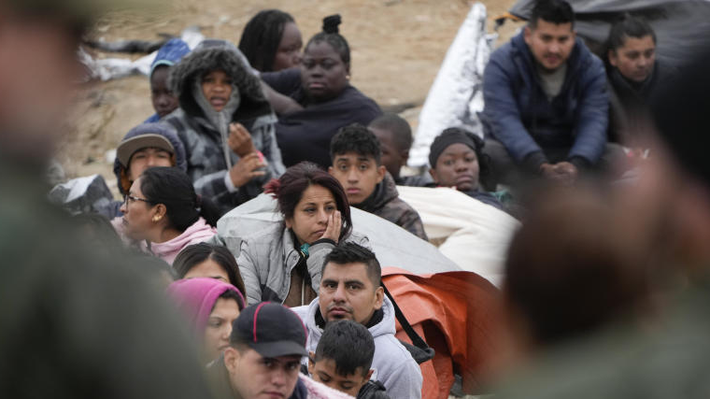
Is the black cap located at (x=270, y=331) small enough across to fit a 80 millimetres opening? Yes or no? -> No.
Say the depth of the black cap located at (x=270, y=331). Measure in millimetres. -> 4286 millimetres, roughly.
